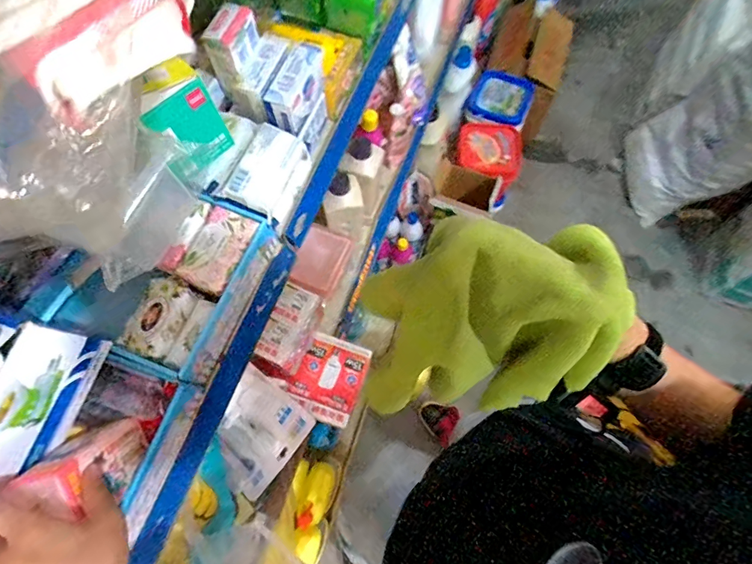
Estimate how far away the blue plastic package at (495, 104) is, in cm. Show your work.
Opposite edges: (470, 94), (531, 106)
Physical size: about 22.0 cm
Apparent size = sqrt((531 - 470)^2 + (106 - 94)^2) = 62 px
Focal length: about 410 px
Depth = focal length * physical size / apparent size = 410 * 22.0 / 62 = 145.5 cm
